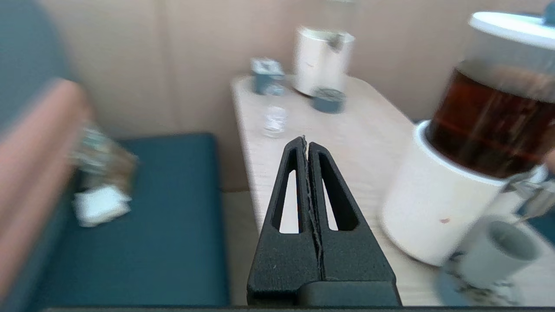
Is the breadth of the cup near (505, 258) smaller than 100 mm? yes
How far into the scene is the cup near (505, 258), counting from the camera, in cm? 43 cm or so.
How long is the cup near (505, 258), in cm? About 12 cm, I think.
